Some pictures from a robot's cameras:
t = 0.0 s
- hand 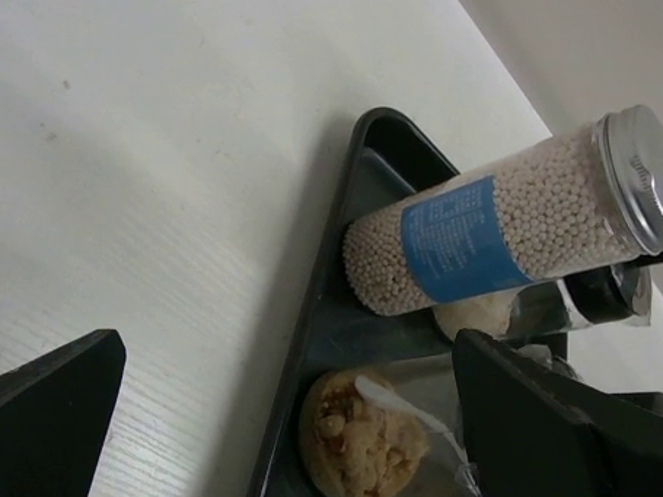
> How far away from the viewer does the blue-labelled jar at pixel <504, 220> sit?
Approximately 9.5 in.
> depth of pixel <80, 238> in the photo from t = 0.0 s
Approximately 8.1 in.
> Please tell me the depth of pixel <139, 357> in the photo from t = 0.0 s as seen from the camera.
Approximately 8.3 in.
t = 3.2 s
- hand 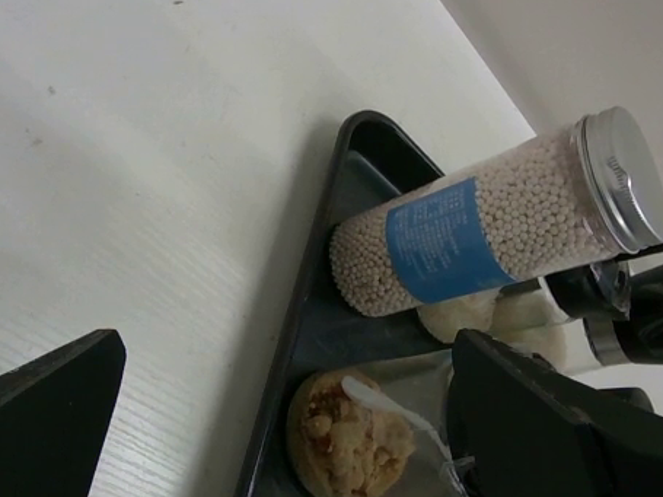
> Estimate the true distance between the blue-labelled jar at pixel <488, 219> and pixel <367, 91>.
Approximately 6.8 in.
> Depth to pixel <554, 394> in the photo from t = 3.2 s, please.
Approximately 3.7 in.
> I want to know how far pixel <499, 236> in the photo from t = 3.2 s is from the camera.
Approximately 9.6 in.
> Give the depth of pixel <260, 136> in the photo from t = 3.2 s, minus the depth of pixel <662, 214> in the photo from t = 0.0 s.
3.4 in.
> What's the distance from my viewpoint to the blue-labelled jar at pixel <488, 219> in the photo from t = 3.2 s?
Approximately 9.7 in.
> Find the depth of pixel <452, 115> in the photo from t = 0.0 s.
Approximately 17.4 in.
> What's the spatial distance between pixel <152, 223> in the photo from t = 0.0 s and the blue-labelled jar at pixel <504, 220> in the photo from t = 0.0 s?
Approximately 5.8 in.
